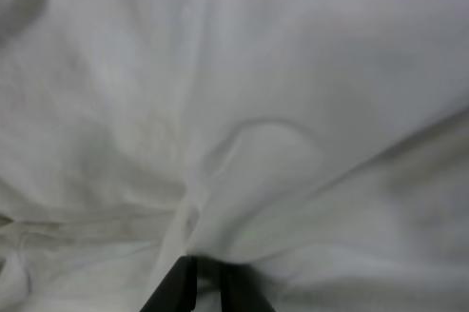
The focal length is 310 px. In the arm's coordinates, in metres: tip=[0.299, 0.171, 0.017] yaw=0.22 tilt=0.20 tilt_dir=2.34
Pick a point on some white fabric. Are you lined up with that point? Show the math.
White fabric: at (268, 150)
Going straight down, the gripper lands at: (210, 257)
Error right in the image ≈ 0.017 m
Error up in the image ≈ 0.036 m
Image right, in the arm's axes = (cos(yaw), sin(yaw)) = (cos(0.22), sin(0.22)) = (0.976, 0.218)
Image up, in the arm's axes = (-sin(yaw), cos(yaw)) = (-0.218, 0.976)
Move = error right * image right + error up * image up = 0.017 * (0.976, 0.218) + 0.036 * (-0.218, 0.976) = (0.009, 0.039) m
Target = tip + move = (0.299, 0.171) + (0.009, 0.039) = (0.308, 0.210) m
Distance to move = sqrt(0.009^2 + 0.039^2) = 0.040 m
Lined up (within 0.02 m)? 0.040 >= 0.02, so no
